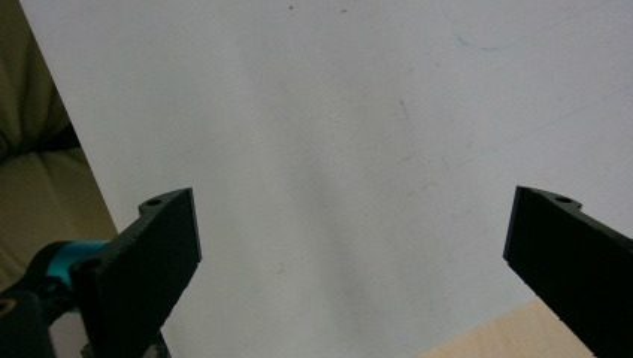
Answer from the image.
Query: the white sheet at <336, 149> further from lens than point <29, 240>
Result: no
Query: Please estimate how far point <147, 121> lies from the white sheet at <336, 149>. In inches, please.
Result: around 5.7 in
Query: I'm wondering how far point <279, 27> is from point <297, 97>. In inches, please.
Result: around 2.2 in
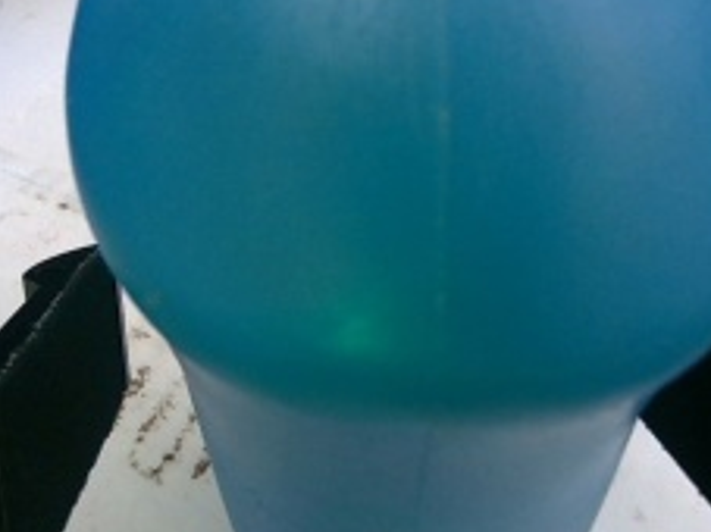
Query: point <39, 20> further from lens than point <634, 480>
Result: yes
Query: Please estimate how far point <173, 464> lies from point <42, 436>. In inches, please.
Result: around 4.9 in
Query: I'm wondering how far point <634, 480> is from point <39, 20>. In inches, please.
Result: around 13.9 in
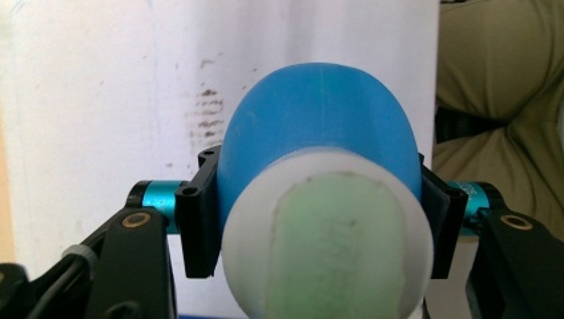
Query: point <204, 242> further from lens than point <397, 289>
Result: yes
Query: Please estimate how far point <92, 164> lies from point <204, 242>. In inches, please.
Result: around 13.2 in
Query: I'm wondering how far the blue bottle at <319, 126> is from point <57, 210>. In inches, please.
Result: around 16.1 in
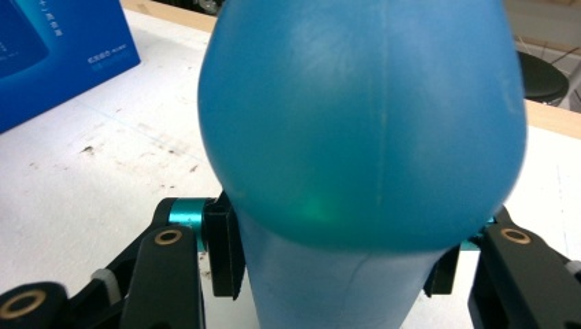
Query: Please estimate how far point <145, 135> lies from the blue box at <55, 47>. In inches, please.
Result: around 5.1 in
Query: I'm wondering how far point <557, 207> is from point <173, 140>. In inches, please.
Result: around 12.6 in
